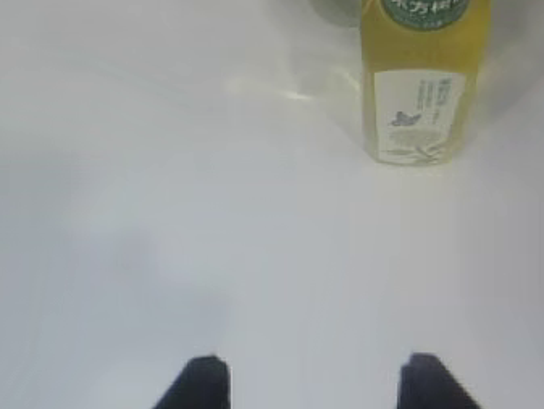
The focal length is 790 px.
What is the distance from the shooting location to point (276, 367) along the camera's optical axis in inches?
18.05

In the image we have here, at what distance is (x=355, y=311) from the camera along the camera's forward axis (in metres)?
0.463

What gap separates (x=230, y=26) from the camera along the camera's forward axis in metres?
0.536

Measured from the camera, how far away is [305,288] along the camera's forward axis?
0.471 meters

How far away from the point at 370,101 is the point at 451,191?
98 millimetres

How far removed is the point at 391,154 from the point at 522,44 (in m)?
0.120

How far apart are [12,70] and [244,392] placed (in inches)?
10.63

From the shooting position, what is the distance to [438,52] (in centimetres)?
36.3

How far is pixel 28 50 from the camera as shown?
1.803ft

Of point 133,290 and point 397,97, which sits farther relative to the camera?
point 133,290

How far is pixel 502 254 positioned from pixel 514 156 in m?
0.063

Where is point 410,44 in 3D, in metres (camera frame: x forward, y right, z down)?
(0.362, 0.064, -0.073)

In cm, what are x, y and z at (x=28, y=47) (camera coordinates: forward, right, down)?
(55.0, -16.6, -10.7)

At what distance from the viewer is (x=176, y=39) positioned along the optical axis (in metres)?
0.538

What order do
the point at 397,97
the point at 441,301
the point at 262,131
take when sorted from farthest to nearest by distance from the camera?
the point at 262,131 → the point at 441,301 → the point at 397,97

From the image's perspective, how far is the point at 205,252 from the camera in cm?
48.6

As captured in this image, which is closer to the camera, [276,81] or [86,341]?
[86,341]

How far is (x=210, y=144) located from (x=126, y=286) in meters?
0.104

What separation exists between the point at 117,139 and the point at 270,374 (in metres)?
0.182

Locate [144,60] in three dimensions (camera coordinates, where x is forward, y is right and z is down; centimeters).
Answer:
(53.6, -8.5, -9.6)

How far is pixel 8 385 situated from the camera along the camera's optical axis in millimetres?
476

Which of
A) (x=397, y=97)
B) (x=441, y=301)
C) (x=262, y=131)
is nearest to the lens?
(x=397, y=97)
